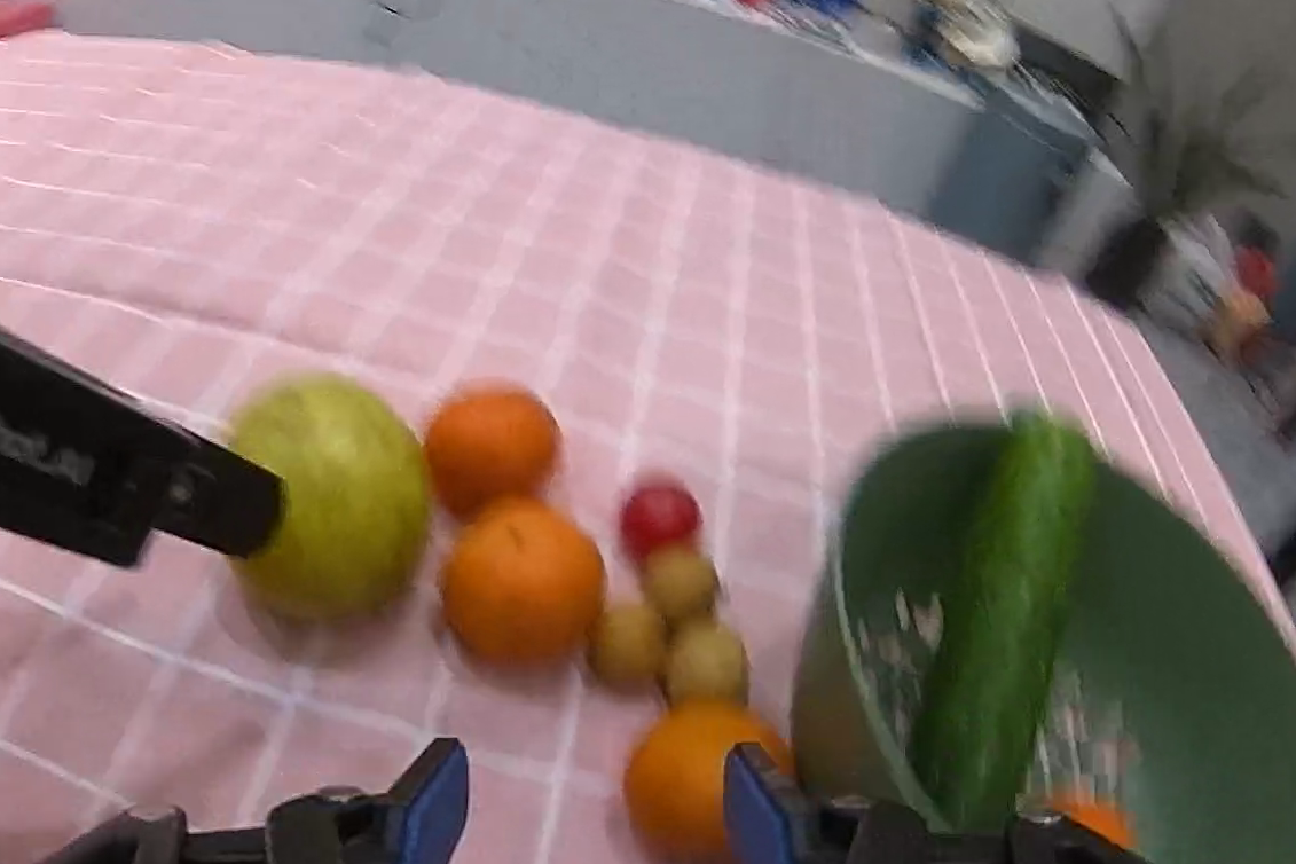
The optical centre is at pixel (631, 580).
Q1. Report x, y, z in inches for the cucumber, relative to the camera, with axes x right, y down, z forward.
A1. (4.4, 0.4, 8.7)

